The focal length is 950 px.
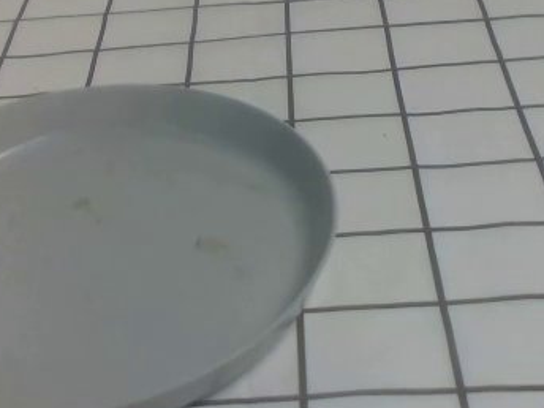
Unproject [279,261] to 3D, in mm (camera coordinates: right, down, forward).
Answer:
(2, 20, 325)

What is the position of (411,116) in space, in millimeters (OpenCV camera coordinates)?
(57, -36, 398)

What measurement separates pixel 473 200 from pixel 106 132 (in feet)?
0.49

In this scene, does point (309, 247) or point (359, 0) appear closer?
point (309, 247)

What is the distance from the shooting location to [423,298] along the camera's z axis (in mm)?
312

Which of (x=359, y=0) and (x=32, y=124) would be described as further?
(x=359, y=0)

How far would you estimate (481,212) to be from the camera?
0.35m

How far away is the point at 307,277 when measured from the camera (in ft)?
1.02

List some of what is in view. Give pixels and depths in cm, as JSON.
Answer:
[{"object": "round grey plate", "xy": [67, 263], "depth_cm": 33.2}]

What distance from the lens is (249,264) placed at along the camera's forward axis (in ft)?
1.07

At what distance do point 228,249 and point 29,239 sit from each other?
74 millimetres

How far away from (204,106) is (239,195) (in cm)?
4.8

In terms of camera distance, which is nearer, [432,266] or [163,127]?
[432,266]

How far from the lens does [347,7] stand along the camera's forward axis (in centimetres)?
47.9

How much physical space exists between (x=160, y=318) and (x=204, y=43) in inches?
7.48

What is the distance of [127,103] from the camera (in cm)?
39.4

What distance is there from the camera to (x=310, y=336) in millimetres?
300

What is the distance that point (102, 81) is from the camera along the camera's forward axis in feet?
1.44
